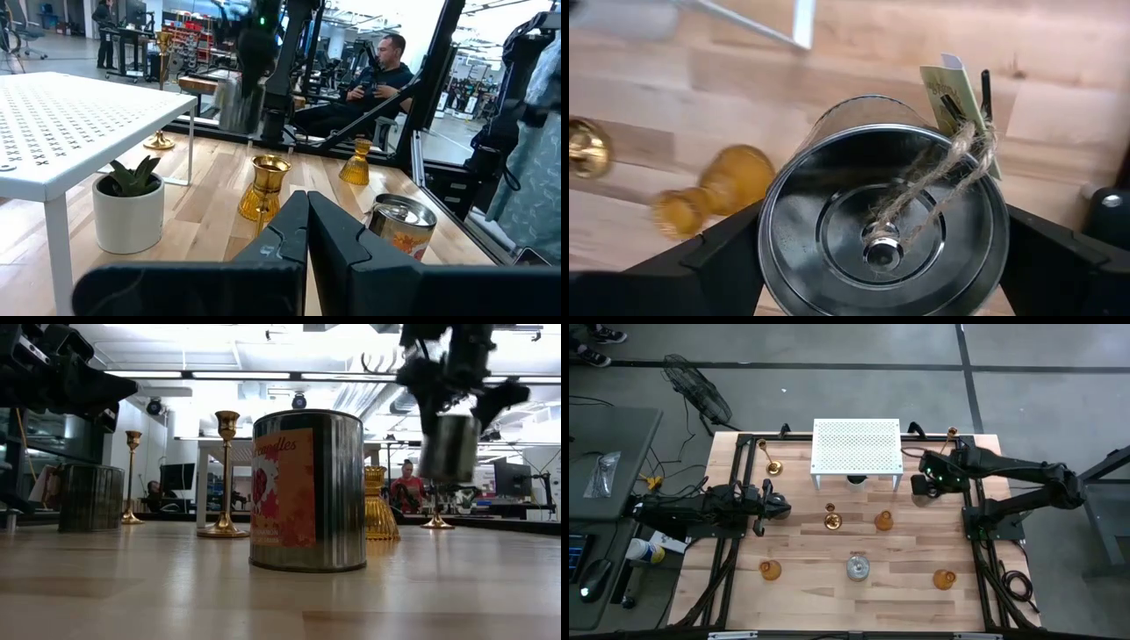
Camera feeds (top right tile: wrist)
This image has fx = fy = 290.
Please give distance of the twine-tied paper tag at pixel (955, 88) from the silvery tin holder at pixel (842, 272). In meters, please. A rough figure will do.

0.07 meters

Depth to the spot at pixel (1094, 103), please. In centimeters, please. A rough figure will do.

23 centimeters

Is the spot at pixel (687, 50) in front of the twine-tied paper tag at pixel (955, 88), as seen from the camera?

No

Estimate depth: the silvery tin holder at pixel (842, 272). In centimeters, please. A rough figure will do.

9 centimeters

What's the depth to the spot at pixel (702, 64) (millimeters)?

274 millimeters

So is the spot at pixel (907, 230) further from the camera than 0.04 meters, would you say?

Yes

